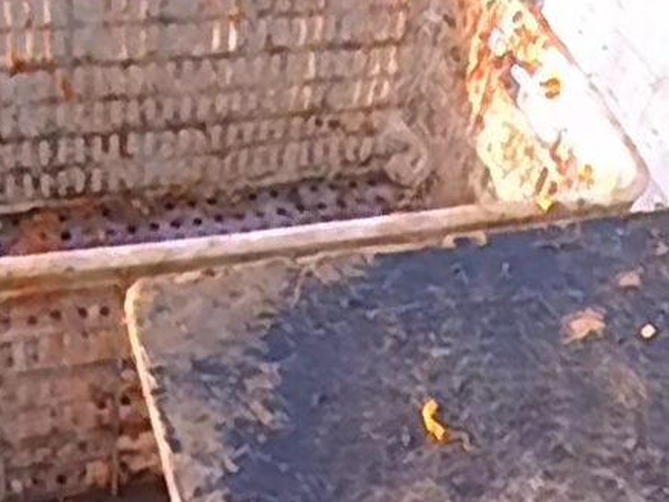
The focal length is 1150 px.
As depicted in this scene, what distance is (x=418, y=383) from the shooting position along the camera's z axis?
2.176 ft

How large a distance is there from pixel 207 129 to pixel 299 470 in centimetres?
56.6

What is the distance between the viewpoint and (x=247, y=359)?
65.4 cm

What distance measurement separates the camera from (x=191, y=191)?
3.807 ft

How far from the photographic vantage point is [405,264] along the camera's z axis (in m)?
0.722

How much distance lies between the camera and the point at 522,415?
2.168ft

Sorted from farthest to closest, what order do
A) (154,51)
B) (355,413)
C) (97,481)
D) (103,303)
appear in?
(154,51) → (97,481) → (103,303) → (355,413)

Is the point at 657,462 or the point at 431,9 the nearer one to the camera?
the point at 657,462

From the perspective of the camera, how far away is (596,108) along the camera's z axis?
903 mm

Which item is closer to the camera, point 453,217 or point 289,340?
point 289,340

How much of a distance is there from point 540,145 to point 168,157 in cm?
36.9

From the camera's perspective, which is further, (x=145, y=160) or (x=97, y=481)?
(x=145, y=160)

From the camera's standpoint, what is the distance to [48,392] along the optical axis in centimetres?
78.9

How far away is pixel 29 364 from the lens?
2.478ft

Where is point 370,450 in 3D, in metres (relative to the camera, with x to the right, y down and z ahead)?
(0.019, 0.108, 0.626)

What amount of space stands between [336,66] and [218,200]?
0.186 meters

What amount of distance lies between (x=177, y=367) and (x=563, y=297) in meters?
0.252

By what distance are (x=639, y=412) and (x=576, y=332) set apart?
0.208 feet

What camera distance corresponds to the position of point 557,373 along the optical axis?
686 mm

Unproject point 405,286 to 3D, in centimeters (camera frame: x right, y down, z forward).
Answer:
(4.4, 2.2, 71.0)

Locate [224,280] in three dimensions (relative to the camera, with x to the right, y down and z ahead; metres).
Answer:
(-0.065, 0.017, 0.684)

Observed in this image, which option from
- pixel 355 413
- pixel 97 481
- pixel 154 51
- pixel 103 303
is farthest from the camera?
pixel 154 51

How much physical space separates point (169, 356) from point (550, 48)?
0.464 metres
